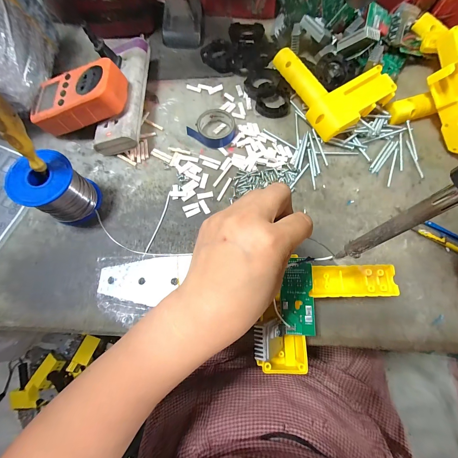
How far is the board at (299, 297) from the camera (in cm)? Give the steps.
Edge pixels: (294, 257), (298, 335)
Real size ≈ 8.0 cm
Apparent size = √((298 - 294)² + (335 - 257)²) = 78 px
Focal length ≈ 230 px
Distance from the camera = focal length · real size / apparent size = 230 · 8.0 / 78 = 23.6 cm
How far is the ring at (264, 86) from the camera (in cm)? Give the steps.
Edge pixels: (243, 83), (279, 82)
Real size ≈ 5.5 cm
Apparent size = √((279 - 243)² + (83 - 82)²) = 36 px
Distance from the camera = focal length · real size / apparent size = 230 · 5.5 / 36 = 35.1 cm
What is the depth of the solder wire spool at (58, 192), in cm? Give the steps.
Edge pixels: (9, 168), (100, 206)
Real size ≈ 11.5 cm
Apparent size = √((100 - 9)² + (206 - 168)²) = 99 px
Distance from the camera = focal length · real size / apparent size = 230 · 11.5 / 99 = 26.7 cm
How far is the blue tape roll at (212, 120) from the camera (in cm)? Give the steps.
Edge pixels: (186, 129), (236, 129)
Real size ≈ 7.1 cm
Apparent size = 236 - 186 = 50 px
Distance from the camera = focal length · real size / apparent size = 230 · 7.1 / 50 = 32.7 cm
